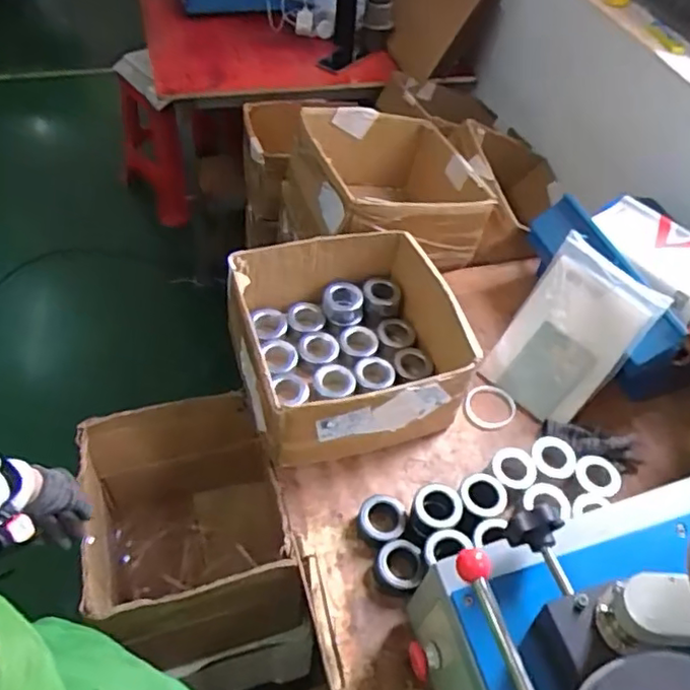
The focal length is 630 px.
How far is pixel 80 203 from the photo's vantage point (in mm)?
2119

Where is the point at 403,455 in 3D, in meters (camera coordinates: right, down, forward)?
(0.093, 0.176, 1.005)

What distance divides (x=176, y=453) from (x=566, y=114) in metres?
1.151

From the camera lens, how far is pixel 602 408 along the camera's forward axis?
1.153 meters

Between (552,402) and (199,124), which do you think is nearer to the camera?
(552,402)

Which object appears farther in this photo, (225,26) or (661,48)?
(225,26)

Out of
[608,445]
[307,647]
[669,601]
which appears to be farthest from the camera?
[307,647]

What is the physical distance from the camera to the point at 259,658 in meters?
1.238

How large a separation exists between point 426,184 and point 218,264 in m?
0.902

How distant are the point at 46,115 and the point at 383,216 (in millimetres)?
1799

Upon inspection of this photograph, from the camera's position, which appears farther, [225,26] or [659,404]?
[225,26]

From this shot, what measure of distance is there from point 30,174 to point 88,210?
244 mm

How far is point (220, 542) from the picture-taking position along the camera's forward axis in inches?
45.62

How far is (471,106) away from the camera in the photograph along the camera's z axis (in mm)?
1692

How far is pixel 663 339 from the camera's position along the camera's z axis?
96.6 cm

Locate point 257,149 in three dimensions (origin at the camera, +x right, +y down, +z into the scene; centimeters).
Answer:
(-19.0, -42.4, 136.6)

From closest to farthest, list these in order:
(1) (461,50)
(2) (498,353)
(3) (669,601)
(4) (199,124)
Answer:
(3) (669,601), (2) (498,353), (1) (461,50), (4) (199,124)

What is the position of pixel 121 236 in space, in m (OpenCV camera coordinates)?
(-0.732, -0.354, 2.059)

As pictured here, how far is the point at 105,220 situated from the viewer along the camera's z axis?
2.101 m

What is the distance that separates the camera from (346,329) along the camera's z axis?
109.4 centimetres

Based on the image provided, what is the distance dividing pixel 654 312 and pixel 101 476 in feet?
3.075

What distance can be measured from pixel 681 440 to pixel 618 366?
169 mm

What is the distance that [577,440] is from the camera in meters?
1.017
